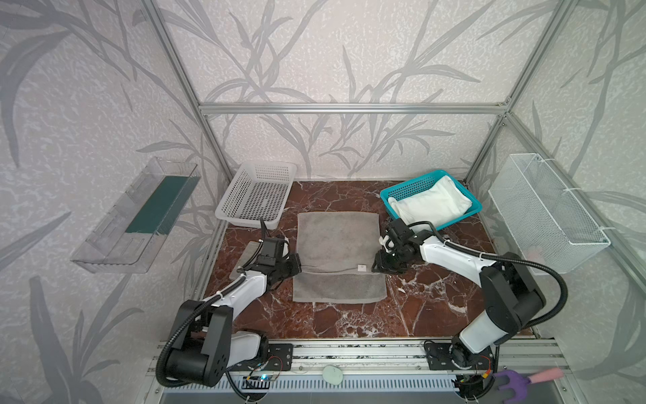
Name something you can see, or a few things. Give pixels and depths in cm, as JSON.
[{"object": "grey folded towel", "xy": [336, 249], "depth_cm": 98.5}, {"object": "grey plastic basket", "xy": [259, 191], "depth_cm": 120.4}, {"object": "teal plastic basket", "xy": [415, 185], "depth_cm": 112.9}]
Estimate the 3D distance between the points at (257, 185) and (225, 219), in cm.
30.2
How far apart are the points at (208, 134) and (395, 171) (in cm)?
87.4
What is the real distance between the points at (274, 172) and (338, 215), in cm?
39.1
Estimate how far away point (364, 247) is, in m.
0.998
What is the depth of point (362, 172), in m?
1.262
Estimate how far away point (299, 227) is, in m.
1.037
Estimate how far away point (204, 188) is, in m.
1.061
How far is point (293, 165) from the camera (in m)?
1.180
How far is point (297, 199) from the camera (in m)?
1.182
